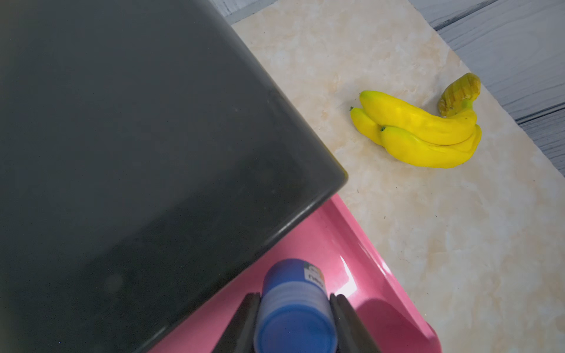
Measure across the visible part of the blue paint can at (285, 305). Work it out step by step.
Physical size ≈ 2.8 cm
Endpoints: (259, 305), (330, 305)
Apparent size = 330 − 259 = 71 px
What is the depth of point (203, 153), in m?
0.087
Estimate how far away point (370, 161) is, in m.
0.279
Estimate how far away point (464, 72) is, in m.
0.323
